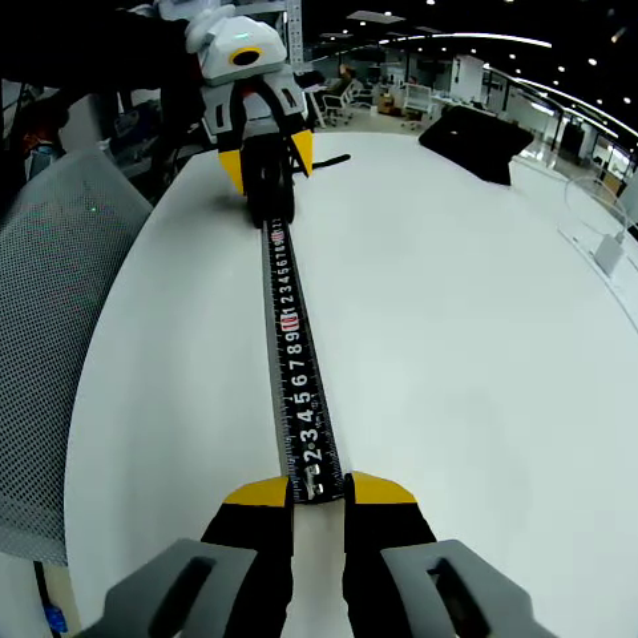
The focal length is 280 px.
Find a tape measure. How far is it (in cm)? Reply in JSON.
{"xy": [307, 439], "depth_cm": 12.7}
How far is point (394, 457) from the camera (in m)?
0.129
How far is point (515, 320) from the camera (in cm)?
17.6
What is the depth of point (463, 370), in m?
0.156
